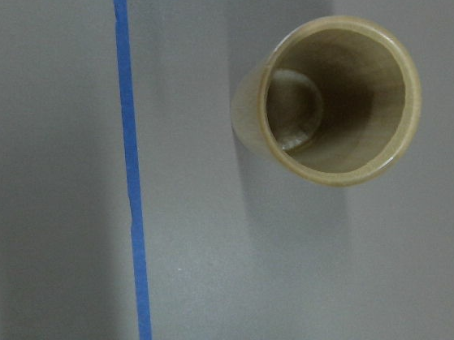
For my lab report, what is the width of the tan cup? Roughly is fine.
8 centimeters

